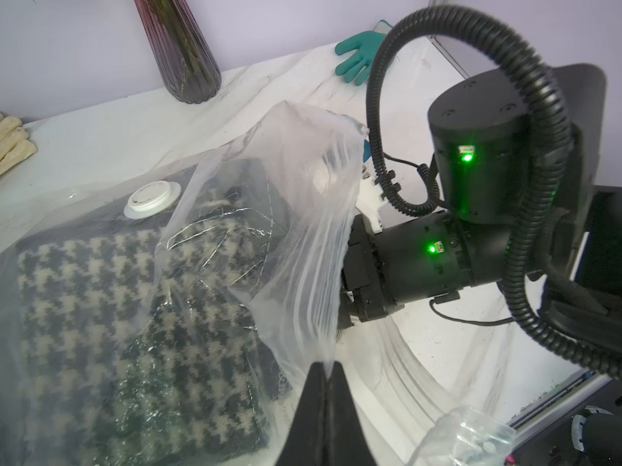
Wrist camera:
the houndstooth scarf at pixel column 122, row 302 depth: 238 mm
Euclidean the spot at pixel column 31, row 449–the spot at pixel column 397, row 299: 298 mm
